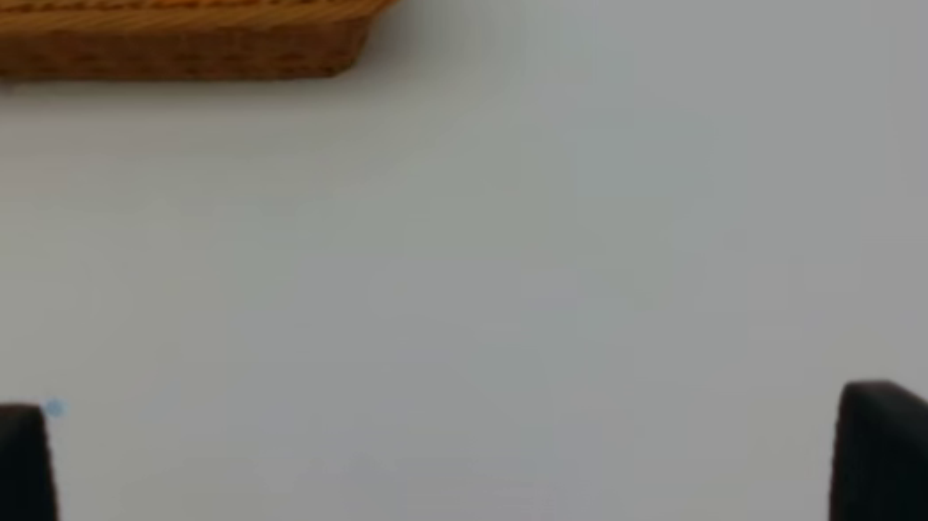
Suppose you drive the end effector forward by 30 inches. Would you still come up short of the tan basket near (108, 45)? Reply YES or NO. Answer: NO.
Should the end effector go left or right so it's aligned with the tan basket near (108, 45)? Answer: Going by the photo, left.
